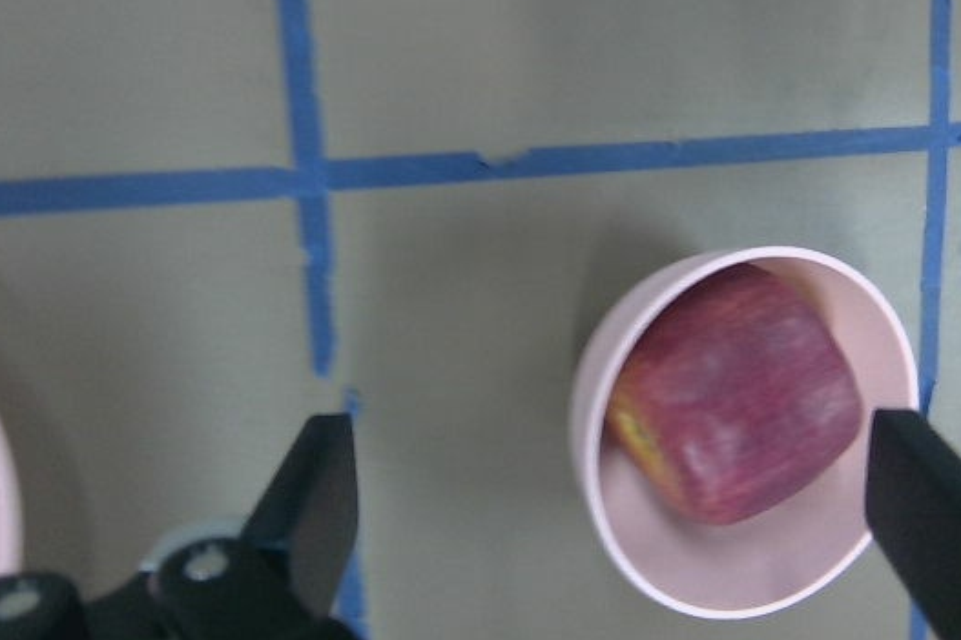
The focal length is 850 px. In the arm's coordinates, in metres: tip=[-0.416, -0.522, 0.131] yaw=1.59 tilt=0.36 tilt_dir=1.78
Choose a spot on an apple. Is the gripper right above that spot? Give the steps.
Apple: pixel (733, 411)
Where the gripper would land: (451, 296)
Error right in the picture ~ 0.068 m
Error up in the picture ~ -0.026 m
Picture right, in the arm's axes = (cos(yaw), sin(yaw)) = (cos(1.59), sin(1.59)) = (-0.019, 1.000)
Picture up, in the arm's axes = (-sin(yaw), cos(yaw)) = (-1.000, -0.019)
Move = error right * picture right + error up * picture up = 0.068 * (-0.019, 1.000) + (-0.026) * (-1.000, -0.019) = (0.025, 0.068) m
Goal = tip + move = (-0.416, -0.522) + (0.025, 0.068) = (-0.391, -0.454) m
Length of the move = sqrt(0.025**2 + 0.068**2) = 0.072 m
Lined up (within 0.02 m)? 0.072 >= 0.02, so no
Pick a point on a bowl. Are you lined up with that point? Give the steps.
Bowl: pixel (757, 566)
Where the gripper would land: (451, 296)
Error right in the picture ~ 0.094 m
Error up in the picture ~ -0.095 m
Picture right, in the arm's axes = (cos(yaw), sin(yaw)) = (cos(1.59), sin(1.59)) = (-0.019, 1.000)
Picture up, in the arm's axes = (-sin(yaw), cos(yaw)) = (-1.000, -0.019)
Move = error right * picture right + error up * picture up = 0.094 * (-0.019, 1.000) + (-0.095) * (-1.000, -0.019) = (0.093, 0.096) m
Goal = tip + move = (-0.416, -0.522) + (0.093, 0.096) = (-0.323, -0.426) m
Length of the move = sqrt(0.093**2 + 0.096**2) = 0.134 m
Lined up (within 0.02 m)? 0.134 >= 0.02, so no
